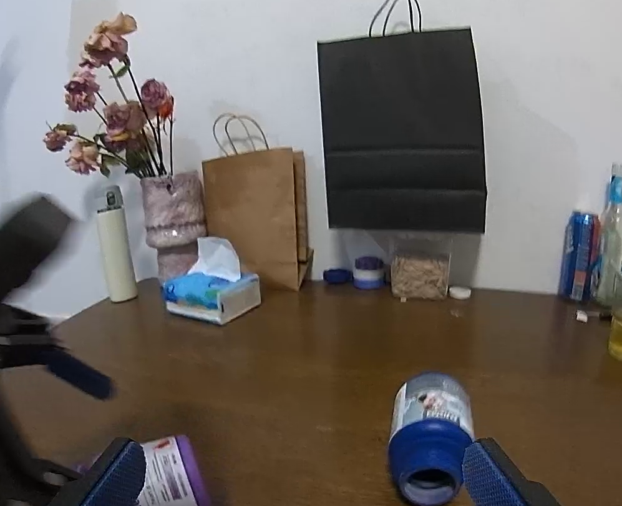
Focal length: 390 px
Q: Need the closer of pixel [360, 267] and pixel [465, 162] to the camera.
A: pixel [465, 162]
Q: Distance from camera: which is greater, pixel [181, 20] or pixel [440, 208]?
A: pixel [181, 20]
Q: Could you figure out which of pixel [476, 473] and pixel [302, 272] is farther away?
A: pixel [302, 272]
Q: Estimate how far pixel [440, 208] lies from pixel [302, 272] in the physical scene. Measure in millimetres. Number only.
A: 300
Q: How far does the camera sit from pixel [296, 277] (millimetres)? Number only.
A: 718
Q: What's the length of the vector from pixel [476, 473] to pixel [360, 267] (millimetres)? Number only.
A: 631
